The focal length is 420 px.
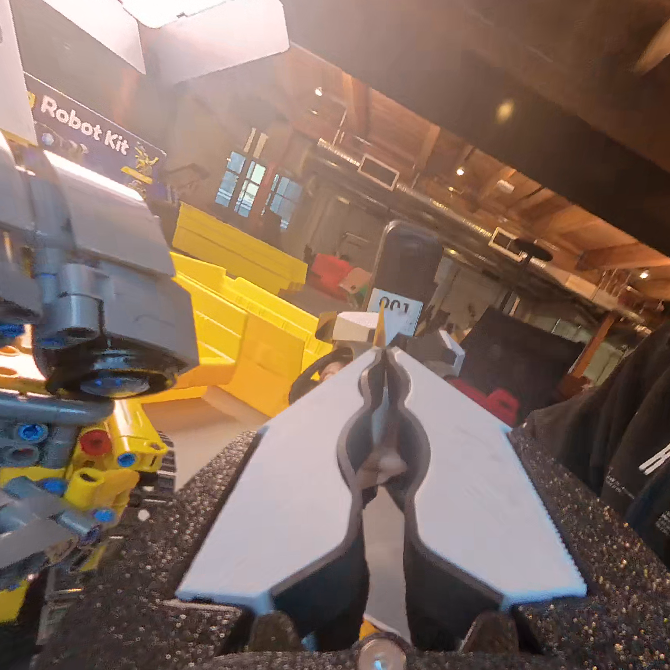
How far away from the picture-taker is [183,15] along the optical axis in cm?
68.9

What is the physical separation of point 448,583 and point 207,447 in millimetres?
342

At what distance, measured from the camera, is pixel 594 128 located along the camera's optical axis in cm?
367.9

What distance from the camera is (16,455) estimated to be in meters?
0.13

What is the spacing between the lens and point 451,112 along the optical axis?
3.83 metres

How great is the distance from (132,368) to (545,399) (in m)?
1.37

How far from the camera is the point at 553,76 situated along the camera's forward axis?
3591mm

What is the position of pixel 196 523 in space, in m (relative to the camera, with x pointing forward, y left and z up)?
(0.075, 0.024, -0.034)

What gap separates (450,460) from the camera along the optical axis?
8.3 cm

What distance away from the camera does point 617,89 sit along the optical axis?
11.543 feet

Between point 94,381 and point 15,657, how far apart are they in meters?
0.11

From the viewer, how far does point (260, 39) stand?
61.9 cm

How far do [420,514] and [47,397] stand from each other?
4.43 inches

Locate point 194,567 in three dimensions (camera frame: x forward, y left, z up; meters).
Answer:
(0.067, 0.022, -0.038)

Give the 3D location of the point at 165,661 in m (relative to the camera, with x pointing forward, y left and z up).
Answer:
(0.054, 0.022, -0.043)

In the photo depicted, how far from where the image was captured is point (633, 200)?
12.325ft
